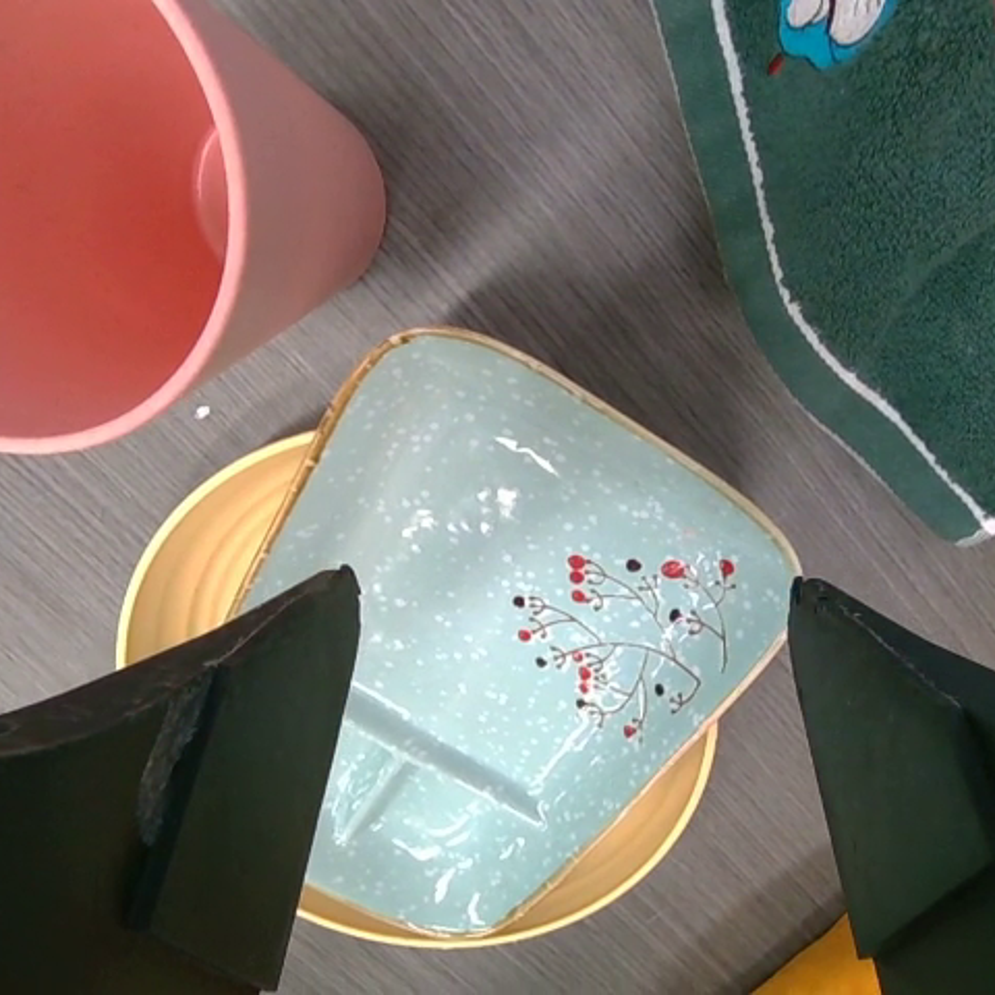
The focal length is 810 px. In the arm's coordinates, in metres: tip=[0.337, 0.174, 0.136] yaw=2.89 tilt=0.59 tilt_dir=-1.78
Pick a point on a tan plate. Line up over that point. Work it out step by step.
Tan plate: at (189, 575)
Spot straight below the gripper: (583, 484)
Gap right in the image ≈ -0.130 m
Gap up in the image ≈ -0.042 m
Image right, in the arm's axes = (cos(yaw), sin(yaw)) = (cos(2.89), sin(2.89)) = (-0.969, 0.249)
Image up, in the arm's axes = (-sin(yaw), cos(yaw)) = (-0.249, -0.969)
Move = gap right × image right + gap up × image up = -0.130 × (-0.969, 0.249) + (-0.042) × (-0.249, -0.969) = (0.136, 0.008) m
Target = tip + move = (0.337, 0.174) + (0.136, 0.008) = (0.473, 0.182) m
Length of the move = √(0.136² + 0.008²) = 0.136 m
Lined up before moving (within 0.02 m)? 0.136 ≥ 0.02, so no
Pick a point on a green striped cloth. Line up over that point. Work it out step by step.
Green striped cloth: at (977, 197)
Spot straight below the gripper: (583, 484)
Gap right in the image ≈ 0.094 m
Gap up in the image ≈ 0.075 m
Image right, in the arm's axes = (cos(yaw), sin(yaw)) = (cos(2.89), sin(2.89)) = (-0.969, 0.249)
Image up, in the arm's axes = (-sin(yaw), cos(yaw)) = (-0.249, -0.969)
Move = gap right × image right + gap up × image up = 0.094 × (-0.969, 0.249) + 0.075 × (-0.249, -0.969) = (-0.110, -0.049) m
Target = tip + move = (0.337, 0.174) + (-0.110, -0.049) = (0.227, 0.125) m
Length of the move = √((-0.110)² + (-0.049)²) = 0.120 m
Lined up before moving (within 0.02 m)? 0.120 ≥ 0.02, so no
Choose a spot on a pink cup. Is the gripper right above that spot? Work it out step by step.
Pink cup: at (141, 197)
Spot straight below the gripper: (583, 484)
Gap right in the image ≈ -0.119 m
Gap up in the image ≈ 0.075 m
Image right, in the arm's axes = (cos(yaw), sin(yaw)) = (cos(2.89), sin(2.89)) = (-0.969, 0.249)
Image up, in the arm's axes = (-sin(yaw), cos(yaw)) = (-0.249, -0.969)
Move = gap right × image right + gap up × image up = -0.119 × (-0.969, 0.249) + 0.075 × (-0.249, -0.969) = (0.097, -0.102) m
Target = tip + move = (0.337, 0.174) + (0.097, -0.102) = (0.434, 0.072) m
Length of the move = √(0.097² + (-0.102)²) = 0.141 m
Lined up (within 0.02 m)? 0.141 ≥ 0.02, so no
